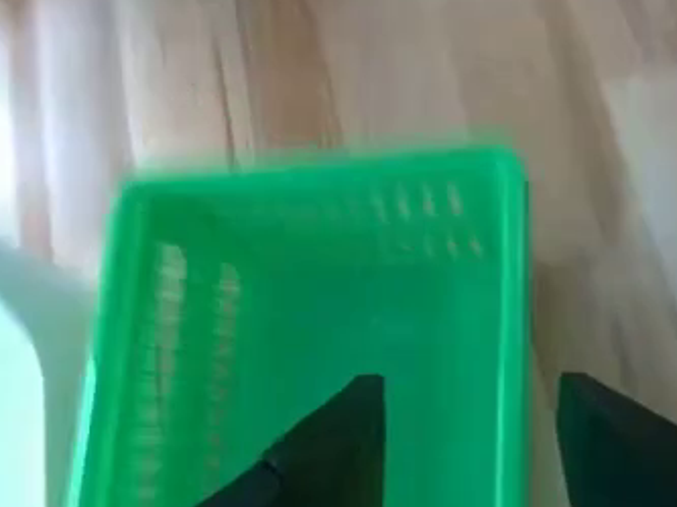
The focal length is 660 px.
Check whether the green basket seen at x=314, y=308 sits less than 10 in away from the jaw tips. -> Yes
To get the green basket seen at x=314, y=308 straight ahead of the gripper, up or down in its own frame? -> Down
